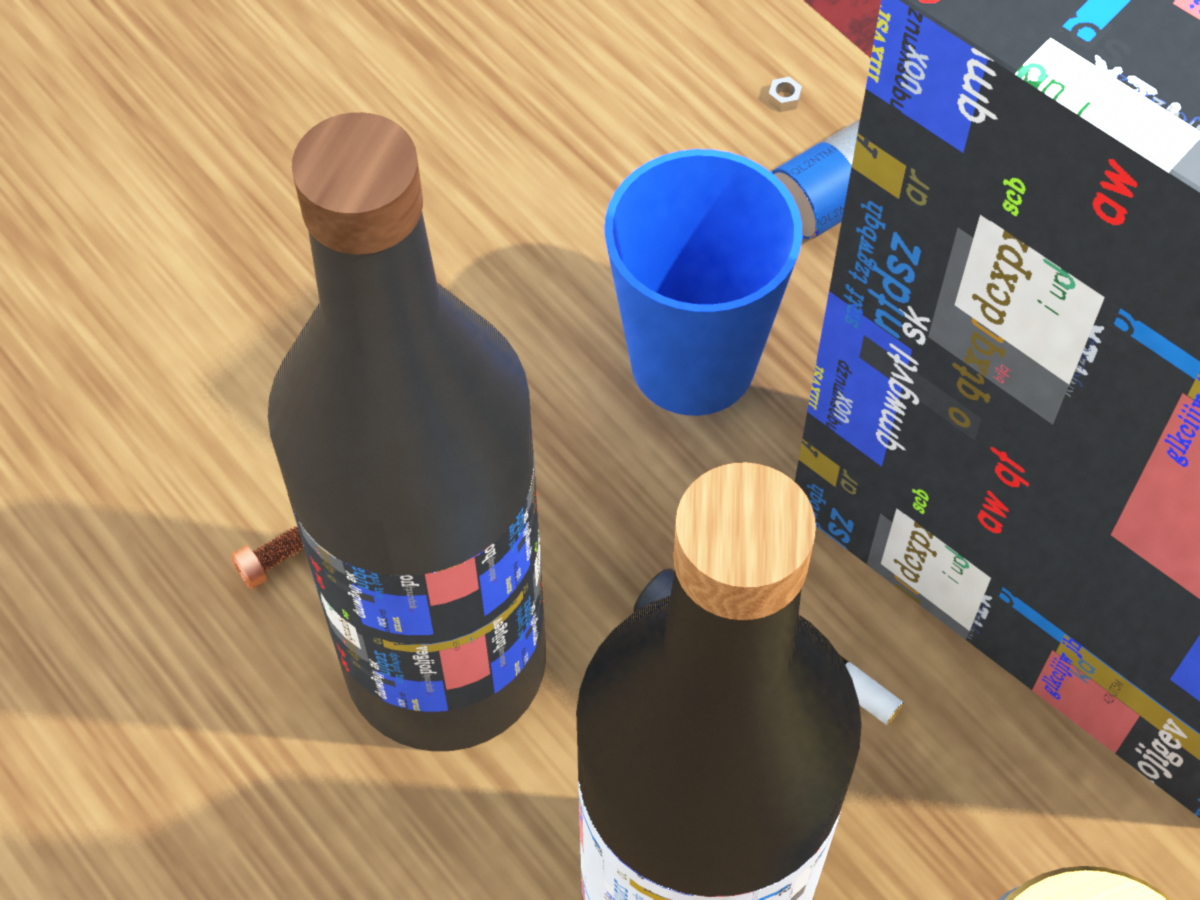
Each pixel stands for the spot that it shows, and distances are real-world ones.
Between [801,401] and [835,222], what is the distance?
0.080m

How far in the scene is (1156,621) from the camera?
0.628m

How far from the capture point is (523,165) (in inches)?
33.13

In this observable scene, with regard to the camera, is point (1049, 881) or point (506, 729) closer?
point (1049, 881)

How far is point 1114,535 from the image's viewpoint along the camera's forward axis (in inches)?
24.00

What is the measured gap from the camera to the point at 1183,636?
0.622 m

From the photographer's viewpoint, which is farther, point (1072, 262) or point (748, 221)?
point (748, 221)

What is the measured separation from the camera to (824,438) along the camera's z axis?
0.702 m

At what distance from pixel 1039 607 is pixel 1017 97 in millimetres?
233

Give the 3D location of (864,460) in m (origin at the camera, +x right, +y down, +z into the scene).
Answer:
(0.093, 0.004, 0.692)

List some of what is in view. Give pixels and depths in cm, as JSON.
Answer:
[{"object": "bottle", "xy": [718, 713], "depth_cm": 47.2}]

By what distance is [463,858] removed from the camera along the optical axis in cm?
69.5

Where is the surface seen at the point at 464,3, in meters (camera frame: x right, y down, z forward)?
(-0.061, -0.202, 0.885)

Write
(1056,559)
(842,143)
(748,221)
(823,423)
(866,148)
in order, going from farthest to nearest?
(842,143), (748,221), (823,423), (1056,559), (866,148)

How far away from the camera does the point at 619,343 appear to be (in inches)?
31.42

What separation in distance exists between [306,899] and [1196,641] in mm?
314

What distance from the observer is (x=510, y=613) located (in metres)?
0.639

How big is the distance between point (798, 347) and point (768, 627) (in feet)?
1.217
